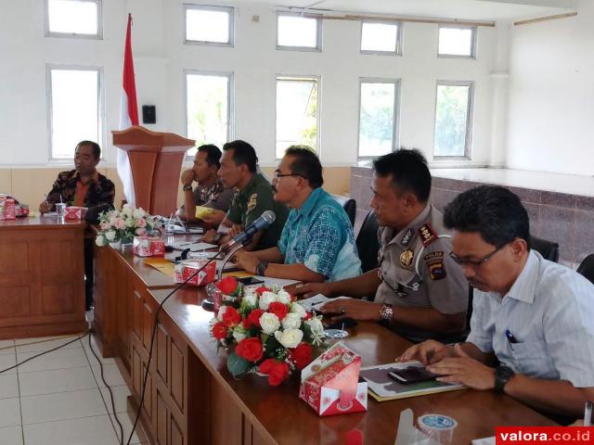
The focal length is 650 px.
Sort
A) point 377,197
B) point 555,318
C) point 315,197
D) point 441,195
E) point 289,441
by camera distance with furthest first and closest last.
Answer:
1. point 441,195
2. point 315,197
3. point 377,197
4. point 555,318
5. point 289,441

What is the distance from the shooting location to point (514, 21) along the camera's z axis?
963 centimetres

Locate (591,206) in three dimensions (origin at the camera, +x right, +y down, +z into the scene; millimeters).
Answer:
(2139, -118, 4688)

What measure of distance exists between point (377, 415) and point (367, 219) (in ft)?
5.65

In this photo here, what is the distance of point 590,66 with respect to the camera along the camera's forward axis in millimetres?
8477

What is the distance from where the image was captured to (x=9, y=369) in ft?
11.9

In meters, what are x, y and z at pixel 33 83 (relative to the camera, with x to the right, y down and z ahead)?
(-2.95, -1.56, 7.24)

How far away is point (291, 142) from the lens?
8.73m

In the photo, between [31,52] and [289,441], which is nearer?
[289,441]

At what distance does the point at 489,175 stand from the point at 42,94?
17.8 ft

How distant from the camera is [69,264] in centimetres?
427

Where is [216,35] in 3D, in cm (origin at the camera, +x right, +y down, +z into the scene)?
(-100, -234, 808)

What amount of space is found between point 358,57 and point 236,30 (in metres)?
1.76

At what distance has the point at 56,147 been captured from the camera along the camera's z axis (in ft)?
24.8

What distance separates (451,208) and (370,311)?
0.62 m

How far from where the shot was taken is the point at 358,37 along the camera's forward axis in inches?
344

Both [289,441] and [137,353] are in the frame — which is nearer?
[289,441]

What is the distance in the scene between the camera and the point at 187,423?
6.68 ft

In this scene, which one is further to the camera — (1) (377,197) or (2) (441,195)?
(2) (441,195)

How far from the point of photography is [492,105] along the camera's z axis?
9.93m

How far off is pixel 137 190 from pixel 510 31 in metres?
7.34

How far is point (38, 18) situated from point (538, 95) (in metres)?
6.74

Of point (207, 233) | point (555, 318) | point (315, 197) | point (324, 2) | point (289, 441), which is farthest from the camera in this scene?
point (324, 2)
